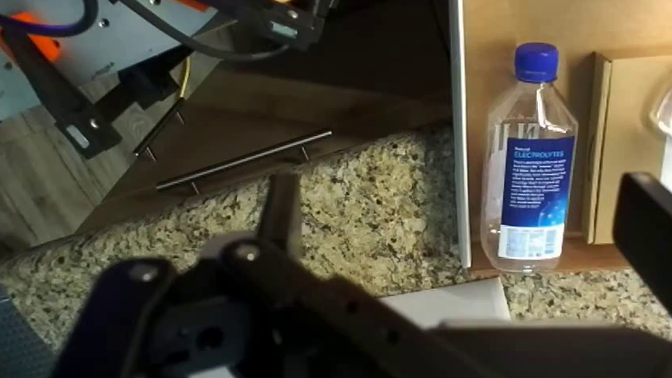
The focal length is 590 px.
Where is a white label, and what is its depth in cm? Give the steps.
Position in the image: (525, 242)
Opposite edges: (499, 242), (562, 242)
Size in pixels = 562 - 499 = 63 px
True size ≈ 4.9 cm
Distance = focal length * true size / size in pixels = 590 * 4.9 / 63 = 45.9 cm
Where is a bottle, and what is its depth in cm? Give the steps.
Position in the image: (531, 122)
Opposite edges: (522, 271), (538, 43)
Size in pixels = sqrt((538 - 522)^2 + (271 - 43)^2) = 229 px
True size ≈ 18.0 cm
Distance = focal length * true size / size in pixels = 590 * 18.0 / 229 = 46.4 cm
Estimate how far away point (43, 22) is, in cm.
39.3
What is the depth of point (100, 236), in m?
0.567
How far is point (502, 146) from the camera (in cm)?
43.2
